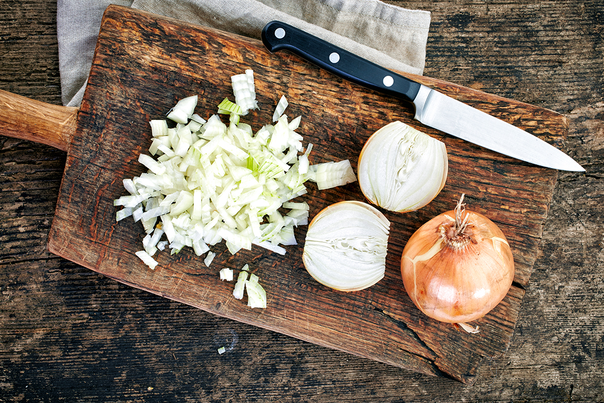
From the viewpoint of this photo, the whole yellow onion near 457,266 is 253 mm away.
Measured point to point, the black knife handle near 338,61 and the whole yellow onion near 457,266 are 148 mm apart.
The depth of the pile of chopped onion near 224,180 is 281 mm.
Between the black knife handle near 338,61 and pixel 529,92, the nearer to the camera turns out to be the black knife handle near 338,61.
Looking through the camera, the paring knife near 422,98 is about 284 mm away.
Pixel 378,264 sits 280 mm from the camera.
Pixel 135,191 appears at a camera distance of 285 mm.
Pixel 506,171 lies at roughly 295 mm from the camera.
